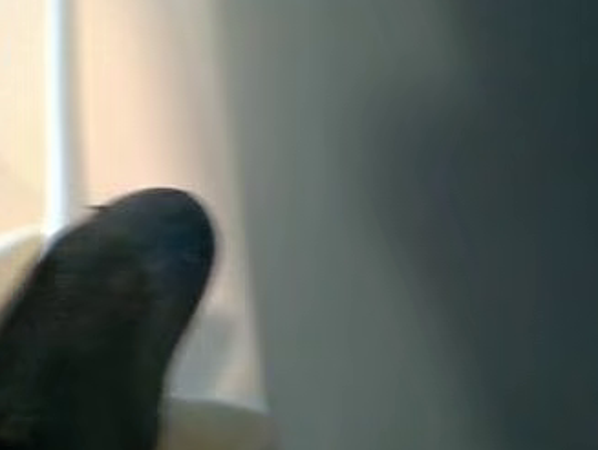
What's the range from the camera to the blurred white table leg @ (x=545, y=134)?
The camera is 51 mm from the blurred white table leg @ (x=545, y=134).
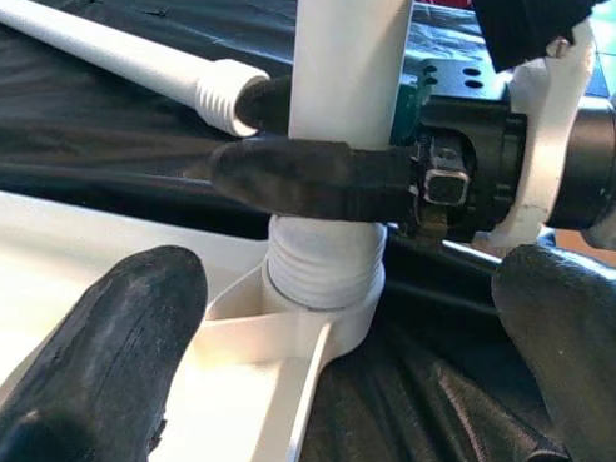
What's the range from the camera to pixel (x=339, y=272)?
The camera is 187 mm from pixel (x=339, y=272).
